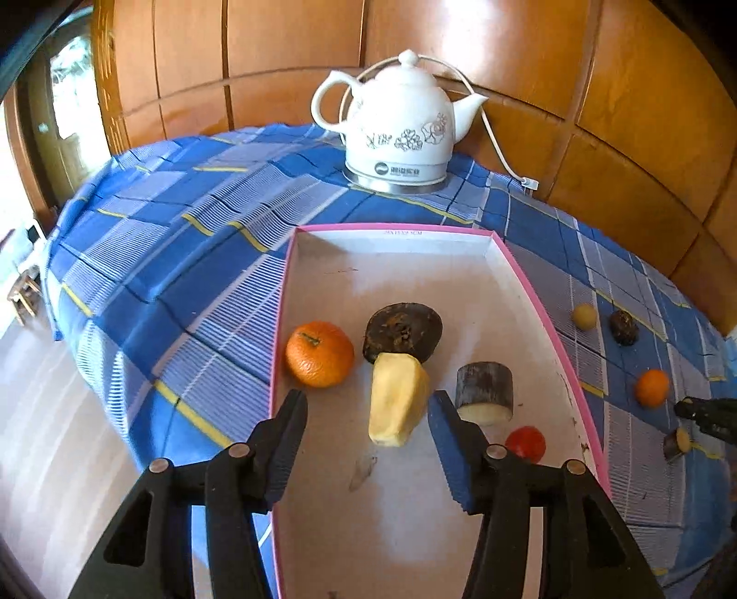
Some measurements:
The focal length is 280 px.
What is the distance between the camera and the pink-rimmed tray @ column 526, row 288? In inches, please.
8.0 in
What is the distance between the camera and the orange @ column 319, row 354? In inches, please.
5.9 in
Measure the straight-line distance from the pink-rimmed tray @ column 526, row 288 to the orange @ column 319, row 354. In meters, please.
0.170 m
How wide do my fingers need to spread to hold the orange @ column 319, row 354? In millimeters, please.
39 mm
